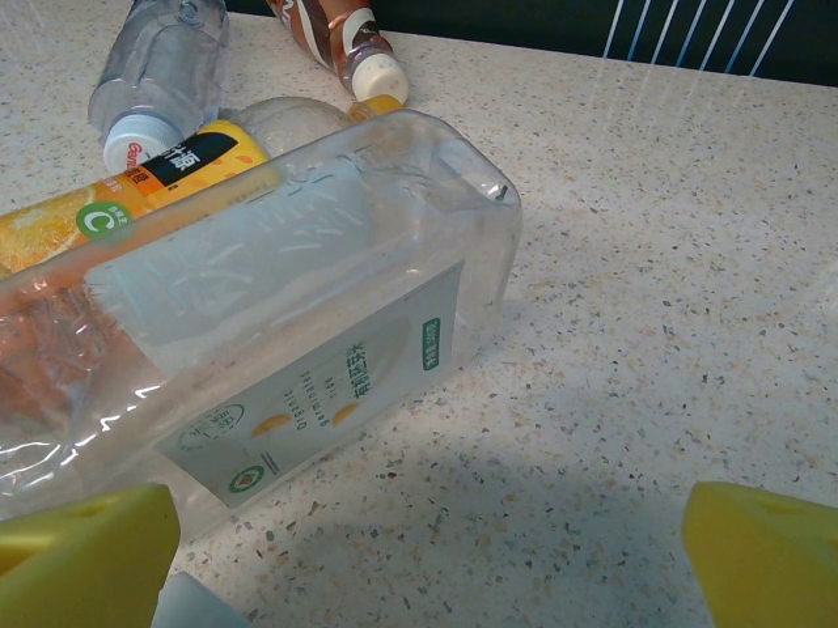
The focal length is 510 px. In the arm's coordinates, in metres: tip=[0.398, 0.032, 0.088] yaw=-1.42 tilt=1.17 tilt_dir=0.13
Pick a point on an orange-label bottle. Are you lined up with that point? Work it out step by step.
Orange-label bottle: pixel (117, 196)
Where the gripper would land, going straight down: (414, 602)
Error right in the image ~ -0.104 m
Error up in the image ~ 0.109 m
Image right, in the arm's axes = (cos(yaw), sin(yaw)) = (cos(-1.42), sin(-1.42)) = (0.150, -0.989)
Image up, in the arm's axes = (-sin(yaw), cos(yaw)) = (0.989, 0.150)
Move = error right * image right + error up * image up = -0.104 * (0.150, -0.989) + 0.109 * (0.989, 0.150) = (0.092, 0.119) m
Target = tip + move = (0.398, 0.032) + (0.092, 0.119) = (0.490, 0.151) m
Distance to move = sqrt(0.092**2 + 0.119**2) = 0.150 m
Lined up (within 0.02 m)? 0.150 >= 0.02, so no
